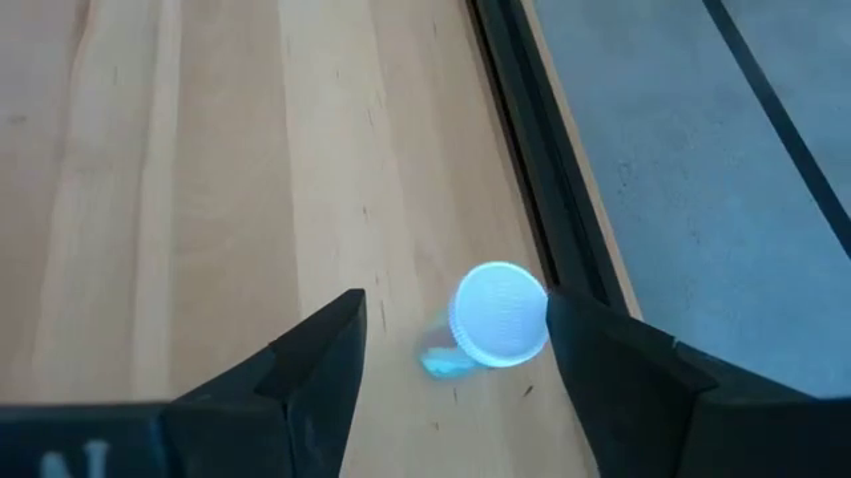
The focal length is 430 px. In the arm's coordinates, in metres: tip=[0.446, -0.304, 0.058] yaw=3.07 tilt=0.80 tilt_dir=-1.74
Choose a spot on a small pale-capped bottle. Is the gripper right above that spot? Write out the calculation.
Small pale-capped bottle: pixel (499, 316)
Spot straight below the gripper: (466, 311)
Offset right in the picture ≈ 0.009 m
Offset up in the picture ≈ -0.001 m
Picture right, in the arm's axes = (cos(yaw), sin(yaw)) = (cos(3.07), sin(3.07)) = (-0.997, 0.072)
Picture up, in the arm's axes = (-sin(yaw), cos(yaw)) = (-0.072, -0.997)
Move = offset right × picture right + offset up × picture up = 0.009 × (-0.997, 0.072) + (-0.001) × (-0.072, -0.997) = (-0.009, 0.002) m
New position = tip + move = (0.446, -0.304) + (-0.009, 0.002) = (0.437, -0.302) m
Distance to move = √((-0.009)² + 0.002²) = 0.009 m
Lined up (within 0.02 m)? 0.009 < 0.02, so yes
